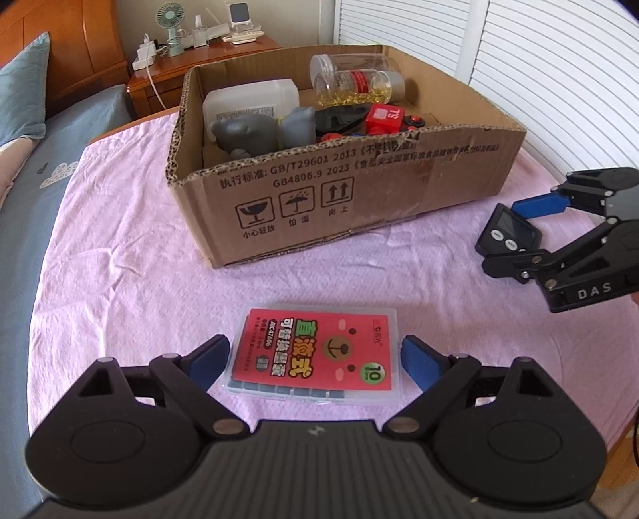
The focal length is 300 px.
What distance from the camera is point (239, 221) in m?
0.160

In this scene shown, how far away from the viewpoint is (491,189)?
21.5 cm

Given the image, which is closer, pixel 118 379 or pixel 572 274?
pixel 118 379

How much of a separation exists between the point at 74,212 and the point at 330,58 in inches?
12.82

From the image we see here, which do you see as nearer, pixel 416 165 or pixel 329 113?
pixel 416 165

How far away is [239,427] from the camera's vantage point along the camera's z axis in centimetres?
6.0

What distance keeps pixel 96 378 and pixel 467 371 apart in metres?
0.118

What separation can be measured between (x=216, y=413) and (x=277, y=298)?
4.64 inches

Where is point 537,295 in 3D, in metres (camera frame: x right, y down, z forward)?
(0.167, 0.021, 0.179)

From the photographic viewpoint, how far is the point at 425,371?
0.113 meters

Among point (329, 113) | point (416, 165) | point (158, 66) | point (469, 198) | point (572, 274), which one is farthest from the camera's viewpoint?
point (158, 66)

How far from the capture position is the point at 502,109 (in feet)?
1.503

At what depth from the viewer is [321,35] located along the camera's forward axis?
1.000 metres

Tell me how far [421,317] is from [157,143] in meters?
0.319

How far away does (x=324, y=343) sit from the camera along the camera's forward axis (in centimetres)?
14.4

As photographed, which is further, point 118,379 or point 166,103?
point 166,103

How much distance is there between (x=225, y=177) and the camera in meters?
0.132

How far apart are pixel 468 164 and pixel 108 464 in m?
0.234

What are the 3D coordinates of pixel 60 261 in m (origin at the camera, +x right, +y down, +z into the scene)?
(-0.228, -0.006, 0.192)

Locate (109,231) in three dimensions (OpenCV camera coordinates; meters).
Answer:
(-0.179, -0.032, 0.211)

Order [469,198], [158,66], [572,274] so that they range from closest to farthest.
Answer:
[572,274] < [469,198] < [158,66]

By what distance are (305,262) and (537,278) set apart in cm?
14.7

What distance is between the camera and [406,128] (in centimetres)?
21.8
